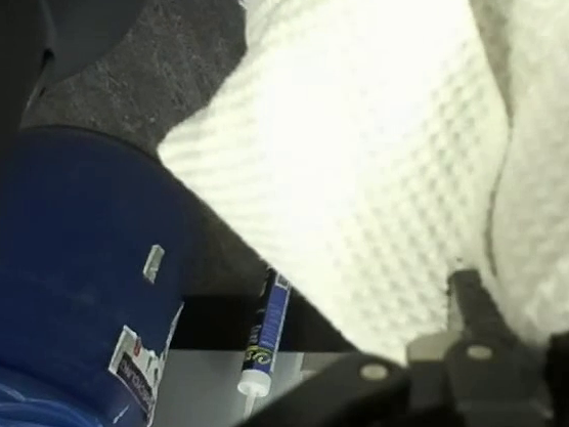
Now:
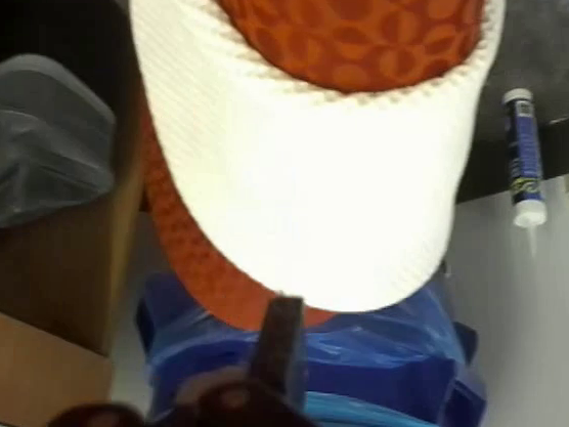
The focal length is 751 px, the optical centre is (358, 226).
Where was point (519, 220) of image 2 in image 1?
[241, 387]
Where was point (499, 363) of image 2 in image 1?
out of view
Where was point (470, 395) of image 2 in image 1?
out of view
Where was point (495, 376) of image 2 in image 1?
out of view
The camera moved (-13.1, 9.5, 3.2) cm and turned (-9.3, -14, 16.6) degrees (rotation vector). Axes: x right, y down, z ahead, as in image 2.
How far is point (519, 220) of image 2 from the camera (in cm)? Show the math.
In image 1: (241, 387)
Lens distortion: small
With the camera's turn undone = (241, 387) rotated by (9.3, 14, -16.6) degrees = (456, 263)
Disparity in x = 456 - 519 = -63 px
Pixels from centre = 456 - 358 = 98 px
Depth = (focal length · move right - pixels from centre · move ahead) / disparity = (751 · (-13.1) - 98 · 3.2) / (-63) = (-9838.1 - 313.6) / (-63) = -10151.7 / (-63) = 161.1 cm
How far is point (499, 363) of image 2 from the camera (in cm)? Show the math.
In image 1: out of view, so can't triangulate
Estimated depth ≈ 170.0 cm
